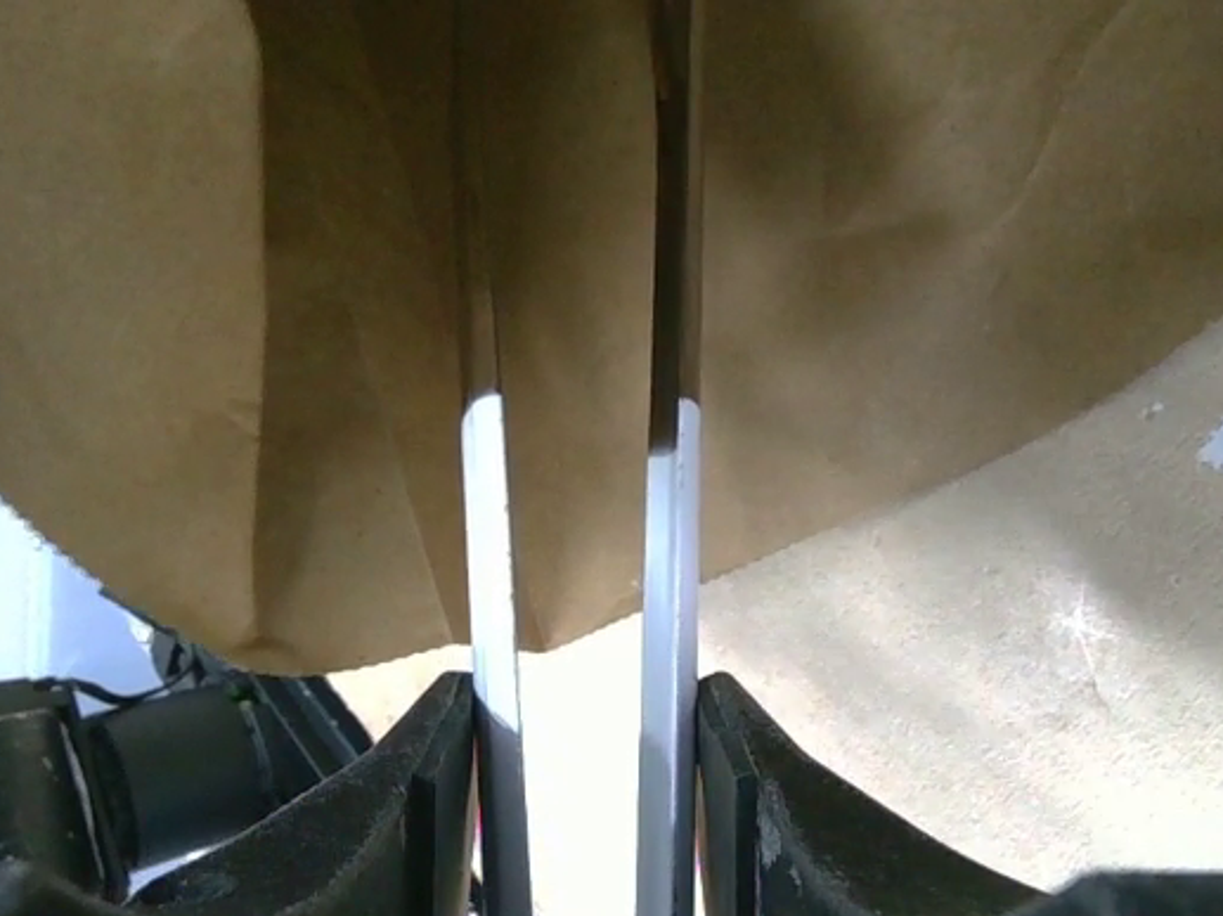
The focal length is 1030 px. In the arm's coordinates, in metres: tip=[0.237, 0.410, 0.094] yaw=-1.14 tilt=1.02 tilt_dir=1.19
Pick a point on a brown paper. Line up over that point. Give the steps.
Brown paper: at (1023, 178)
Going straight down, the gripper lands at: (897, 602)
Error right in the image ~ 0.021 m
Error up in the image ~ 0.076 m
Image right, in the arm's axes = (cos(yaw), sin(yaw)) = (cos(-1.14), sin(-1.14)) = (0.418, -0.909)
Image up, in the arm's axes = (-sin(yaw), cos(yaw)) = (0.909, 0.418)
Move = error right * image right + error up * image up = 0.021 * (0.418, -0.909) + 0.076 * (0.909, 0.418) = (0.078, 0.013) m
New position = tip + move = (0.237, 0.410) + (0.078, 0.013) = (0.315, 0.423) m
Length of the move = sqrt(0.078**2 + 0.013**2) = 0.079 m
Lined up before the move (within 0.02 m)? 0.079 >= 0.02, so no
